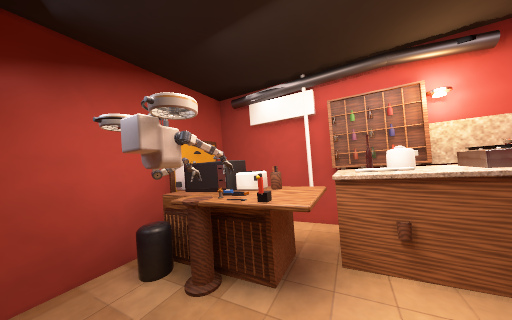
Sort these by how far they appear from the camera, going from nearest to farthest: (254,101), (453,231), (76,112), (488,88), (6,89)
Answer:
(453,231) → (6,89) → (76,112) → (488,88) → (254,101)

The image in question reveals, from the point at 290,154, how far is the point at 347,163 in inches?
39.86

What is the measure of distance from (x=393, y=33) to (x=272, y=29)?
5.290 ft

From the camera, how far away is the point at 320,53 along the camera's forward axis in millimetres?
2684

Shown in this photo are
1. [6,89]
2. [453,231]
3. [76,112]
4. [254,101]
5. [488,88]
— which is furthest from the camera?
[254,101]

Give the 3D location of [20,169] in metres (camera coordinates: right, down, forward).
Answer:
(-2.147, 0.087, 1.656)

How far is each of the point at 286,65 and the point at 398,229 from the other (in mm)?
2648

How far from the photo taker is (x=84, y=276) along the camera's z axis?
198.4cm

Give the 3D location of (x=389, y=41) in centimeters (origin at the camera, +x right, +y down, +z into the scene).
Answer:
(185.2, -164.4, 252.0)

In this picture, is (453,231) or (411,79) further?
(411,79)

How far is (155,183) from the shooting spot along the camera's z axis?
2777 mm

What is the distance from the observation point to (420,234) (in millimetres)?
1619

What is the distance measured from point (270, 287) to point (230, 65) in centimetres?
294.0

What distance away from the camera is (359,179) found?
179.4 cm

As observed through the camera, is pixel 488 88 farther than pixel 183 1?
Yes

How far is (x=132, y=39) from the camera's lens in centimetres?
212.6

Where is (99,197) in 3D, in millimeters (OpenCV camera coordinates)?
(-1855, 445, 2154)

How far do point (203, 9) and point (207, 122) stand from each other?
2.284m

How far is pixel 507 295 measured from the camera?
4.551 feet

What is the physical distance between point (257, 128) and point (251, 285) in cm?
283.9

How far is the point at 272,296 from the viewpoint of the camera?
1.580 metres

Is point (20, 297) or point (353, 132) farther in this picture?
point (353, 132)

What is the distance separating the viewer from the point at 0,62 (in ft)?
5.263
